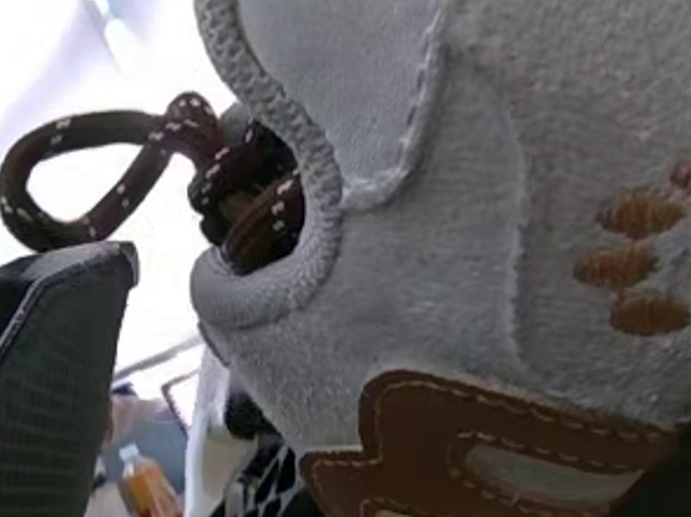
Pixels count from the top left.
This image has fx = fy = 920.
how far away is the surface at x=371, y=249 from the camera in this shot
79 millimetres
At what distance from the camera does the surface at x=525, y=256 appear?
73 millimetres
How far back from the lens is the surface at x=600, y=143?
69 millimetres
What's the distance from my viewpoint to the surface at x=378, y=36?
72 millimetres
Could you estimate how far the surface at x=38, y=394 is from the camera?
77 millimetres
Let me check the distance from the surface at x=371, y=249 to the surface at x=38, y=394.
30 millimetres
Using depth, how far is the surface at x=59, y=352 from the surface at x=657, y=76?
55 millimetres
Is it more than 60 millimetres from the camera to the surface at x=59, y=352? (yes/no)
yes
